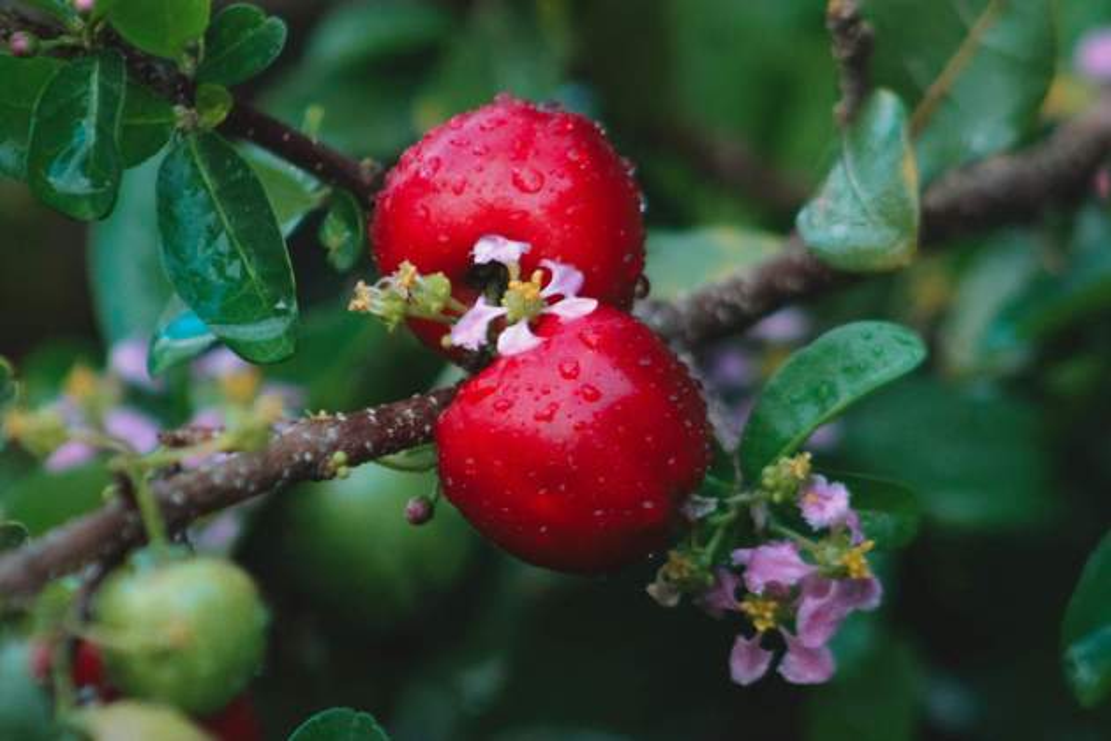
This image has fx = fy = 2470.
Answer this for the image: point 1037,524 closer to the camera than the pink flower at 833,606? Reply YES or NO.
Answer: NO
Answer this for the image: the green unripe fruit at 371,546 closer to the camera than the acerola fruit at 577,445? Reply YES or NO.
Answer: NO
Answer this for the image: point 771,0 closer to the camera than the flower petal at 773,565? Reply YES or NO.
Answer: NO
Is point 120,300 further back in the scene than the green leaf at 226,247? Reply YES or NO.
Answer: YES
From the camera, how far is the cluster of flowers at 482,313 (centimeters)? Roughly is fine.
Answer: 18 centimeters or so.
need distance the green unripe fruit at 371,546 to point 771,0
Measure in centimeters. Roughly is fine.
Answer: 13 centimeters
